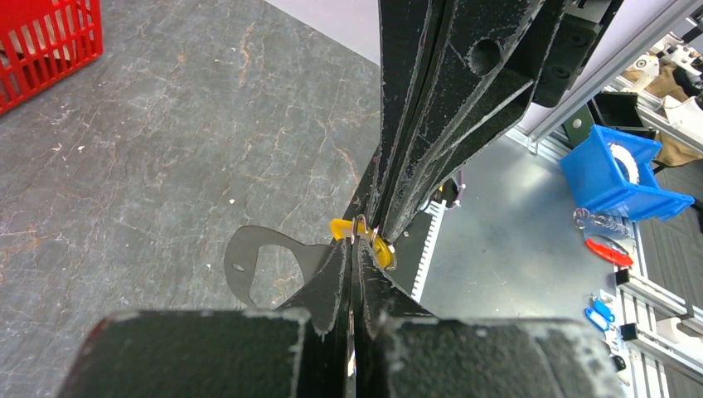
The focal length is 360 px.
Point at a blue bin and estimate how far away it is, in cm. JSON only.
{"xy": [606, 194], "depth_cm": 71.0}
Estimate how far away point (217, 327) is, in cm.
3.2
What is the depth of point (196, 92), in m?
0.58
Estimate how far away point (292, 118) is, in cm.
62.0
